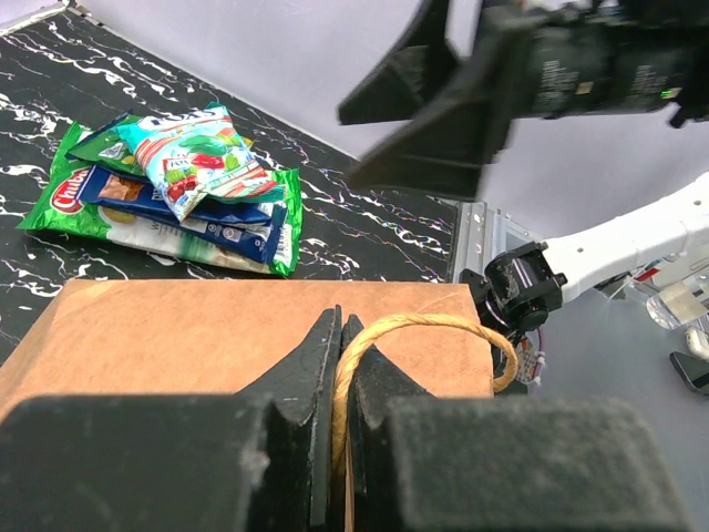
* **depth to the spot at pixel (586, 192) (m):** 0.723
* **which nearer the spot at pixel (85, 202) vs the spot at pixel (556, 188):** spot at pixel (85, 202)
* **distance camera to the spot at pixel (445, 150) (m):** 0.246
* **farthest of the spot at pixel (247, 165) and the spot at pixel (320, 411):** spot at pixel (247, 165)
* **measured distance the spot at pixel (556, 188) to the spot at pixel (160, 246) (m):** 0.629
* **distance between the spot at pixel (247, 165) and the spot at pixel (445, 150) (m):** 0.294
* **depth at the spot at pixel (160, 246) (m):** 0.461
